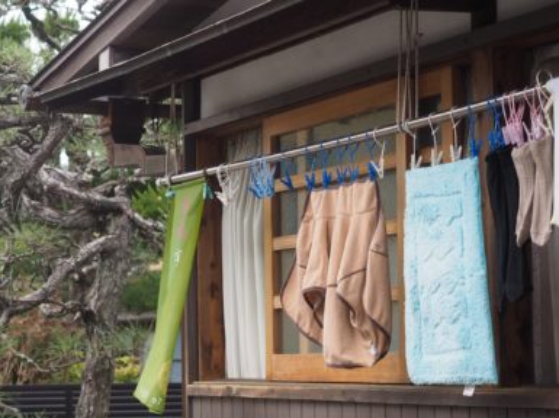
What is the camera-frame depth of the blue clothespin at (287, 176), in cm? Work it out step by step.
Opposite edges: (286, 159), (291, 190)
Physical size across the view: about 22.7 cm
Apparent size = sqrt((291 - 286)^2 + (190 - 159)^2) = 31 px
Focal length: about 1320 px
Distance = focal length * physical size / apparent size = 1320 * 22.7 / 31 = 966.6 cm
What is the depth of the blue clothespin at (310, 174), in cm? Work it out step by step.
Opposite edges: (311, 154), (309, 191)
Physical size across the view: about 25.0 cm
Apparent size = sqrt((311 - 309)^2 + (191 - 154)^2) = 37 px
Distance = focal length * physical size / apparent size = 1320 * 25.0 / 37 = 891.9 cm
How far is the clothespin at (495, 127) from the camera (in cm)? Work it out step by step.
Opposite edges: (492, 97), (498, 150)
Physical size across the view: about 28.5 cm
Apparent size = sqrt((498 - 492)^2 + (150 - 97)^2) = 53 px
Distance = focal length * physical size / apparent size = 1320 * 28.5 / 53 = 709.8 cm
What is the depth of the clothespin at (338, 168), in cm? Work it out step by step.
Opposite edges: (337, 148), (337, 185)
Physical size across the view: about 25.0 cm
Apparent size = 185 - 148 = 37 px
Distance = focal length * physical size / apparent size = 1320 * 25.0 / 37 = 891.9 cm
